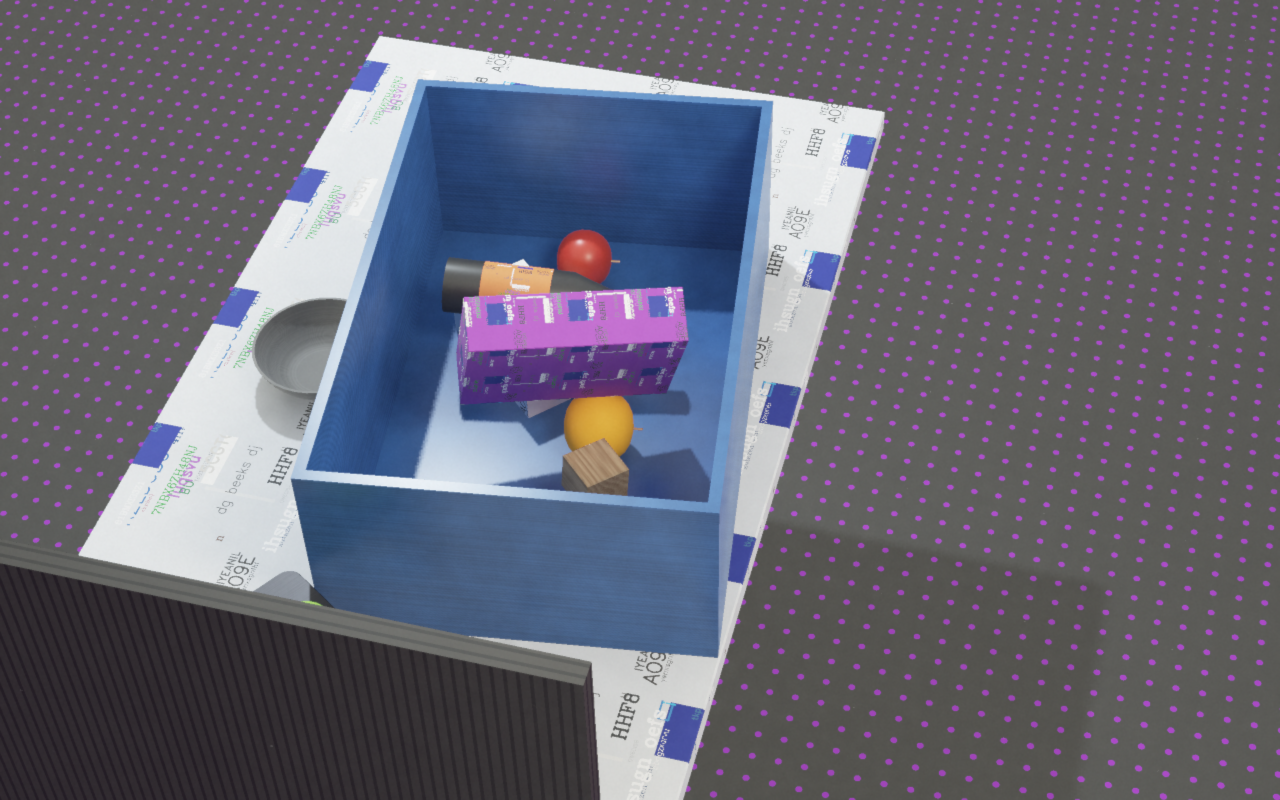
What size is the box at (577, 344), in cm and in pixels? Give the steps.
Actual span ~ 23.0 cm
Edges: (456, 351), (687, 338)
Span in the image = sqrt((687 - 456)**2 + (351 - 338)**2) = 231 px
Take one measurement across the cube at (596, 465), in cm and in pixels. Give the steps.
Actual span ~ 6.5 cm
Edges: (562, 463), (627, 468)
Span in the image = sqrt((627 - 562)**2 + (468 - 463)**2) = 65 px
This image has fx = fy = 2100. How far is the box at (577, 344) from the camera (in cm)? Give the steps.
Depth = focal length * actual span / span in the image = 2100 * 23.0 / 231 = 209.1 cm
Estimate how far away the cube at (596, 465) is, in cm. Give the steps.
Depth = focal length * actual span / span in the image = 2100 * 6.5 / 65 = 210.0 cm
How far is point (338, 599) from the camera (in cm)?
207.7
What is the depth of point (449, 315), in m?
2.406
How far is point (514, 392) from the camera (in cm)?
216.1
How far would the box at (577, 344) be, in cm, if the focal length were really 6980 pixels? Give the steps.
Depth = focal length * actual span / span in the image = 6980 * 23.0 / 231 = 695.0 cm
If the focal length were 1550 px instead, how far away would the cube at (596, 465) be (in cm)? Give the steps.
Depth = focal length * actual span / span in the image = 1550 * 6.5 / 65 = 155.0 cm
